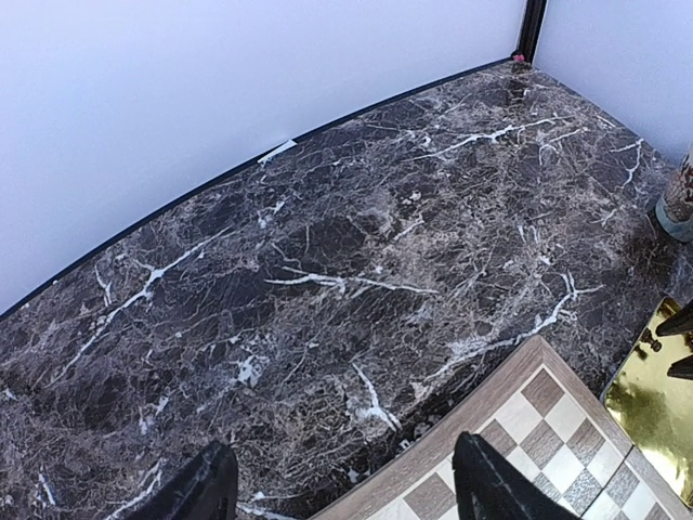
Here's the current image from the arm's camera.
- Can you tell how far the spot at (357, 491) is from the camera?
a. 868 millimetres b. 117 millimetres c. 228 millimetres d. 444 millimetres
- c.
- Find the distance between the spot at (159, 146) and the camera.
a. 99 millimetres b. 400 millimetres c. 158 millimetres d. 252 millimetres
- b.
- How far off is the spot at (417, 170) from whoever took this picture?
a. 1892 millimetres b. 915 millimetres c. 442 millimetres
- c.
- From the camera's point of view, which is nearer: the spot at (619, 34) or the spot at (644, 406)?
a. the spot at (619, 34) b. the spot at (644, 406)
- b.
- Estimate the distance that separates the spot at (417, 170) and the spot at (159, 146).
a. 317 millimetres b. 167 millimetres
- a.
